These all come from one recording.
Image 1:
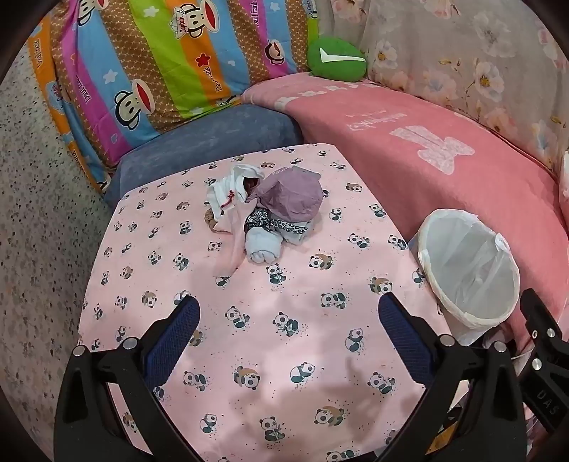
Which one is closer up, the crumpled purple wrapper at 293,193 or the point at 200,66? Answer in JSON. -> {"result": "crumpled purple wrapper at 293,193"}
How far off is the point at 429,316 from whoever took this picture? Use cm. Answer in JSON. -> {"result_cm": 25.3}
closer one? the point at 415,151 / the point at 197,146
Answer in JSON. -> {"result": "point at 415,151"}
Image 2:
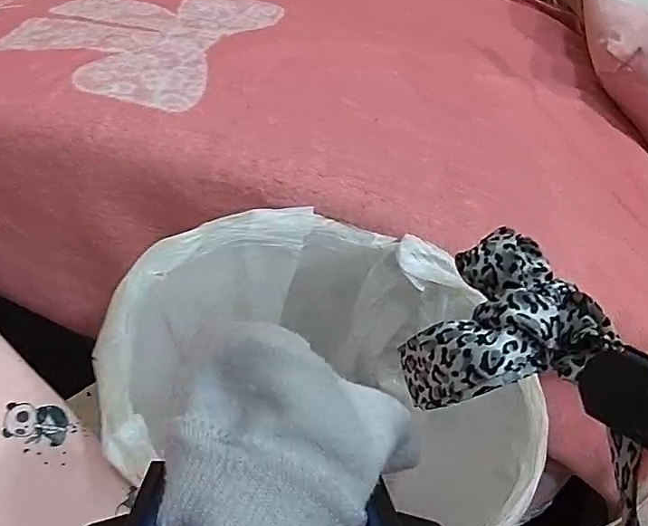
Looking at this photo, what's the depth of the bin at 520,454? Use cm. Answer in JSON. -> {"result_cm": 28.6}
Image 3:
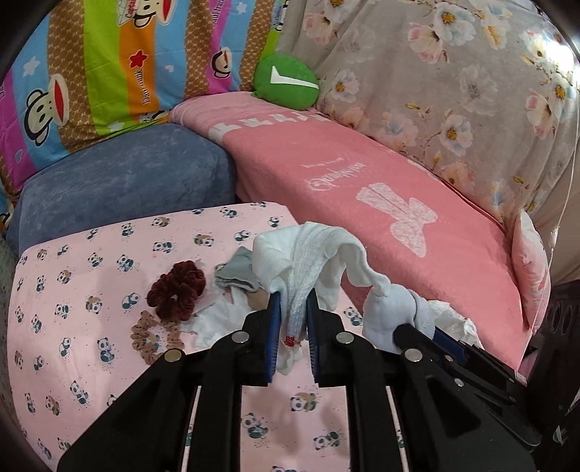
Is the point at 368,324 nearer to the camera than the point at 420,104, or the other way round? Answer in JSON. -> {"result": "point at 368,324"}
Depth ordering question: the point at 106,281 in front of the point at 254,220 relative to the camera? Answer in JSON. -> {"result": true}
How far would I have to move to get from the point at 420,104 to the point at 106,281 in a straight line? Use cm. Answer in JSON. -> {"result_cm": 114.1}
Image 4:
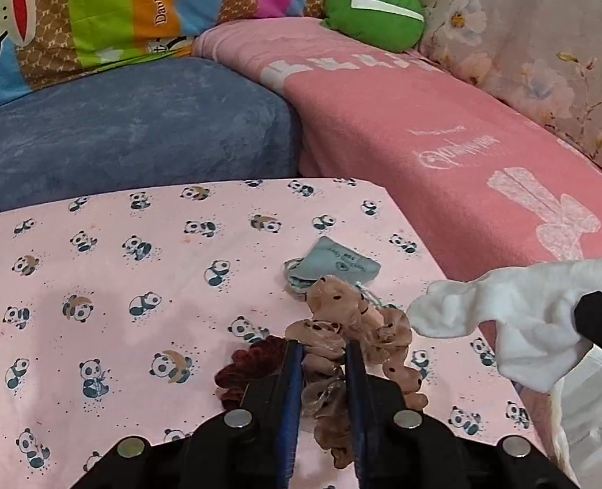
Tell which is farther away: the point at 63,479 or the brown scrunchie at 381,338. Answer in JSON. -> {"result": "point at 63,479"}
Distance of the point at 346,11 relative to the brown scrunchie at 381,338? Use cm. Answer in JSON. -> {"result_cm": 114.5}
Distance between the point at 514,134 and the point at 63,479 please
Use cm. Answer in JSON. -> {"result_cm": 98.1}
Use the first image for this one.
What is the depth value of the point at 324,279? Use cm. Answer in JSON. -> {"result_cm": 31.5}
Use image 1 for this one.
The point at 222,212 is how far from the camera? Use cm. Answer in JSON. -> {"result_cm": 39.0}
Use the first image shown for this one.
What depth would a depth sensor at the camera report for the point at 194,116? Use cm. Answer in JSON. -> {"result_cm": 86.8}
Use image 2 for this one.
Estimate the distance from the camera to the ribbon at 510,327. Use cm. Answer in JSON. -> {"result_cm": 14.2}
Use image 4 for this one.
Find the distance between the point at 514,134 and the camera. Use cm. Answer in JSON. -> {"result_cm": 71.2}
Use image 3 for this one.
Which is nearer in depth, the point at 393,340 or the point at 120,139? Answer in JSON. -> {"result": "point at 393,340"}
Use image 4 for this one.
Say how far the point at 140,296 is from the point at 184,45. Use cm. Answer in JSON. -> {"result_cm": 78.7}
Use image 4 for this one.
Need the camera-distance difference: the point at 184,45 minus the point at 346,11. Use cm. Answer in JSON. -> {"result_cm": -14.5}
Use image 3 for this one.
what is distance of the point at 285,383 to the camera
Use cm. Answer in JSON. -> {"result_cm": 24.1}
